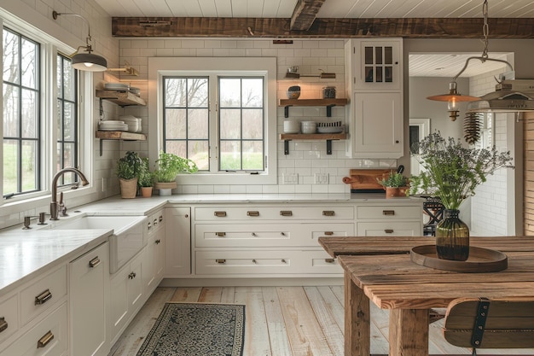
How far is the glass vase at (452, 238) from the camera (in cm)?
224.6
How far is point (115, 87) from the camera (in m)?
4.484
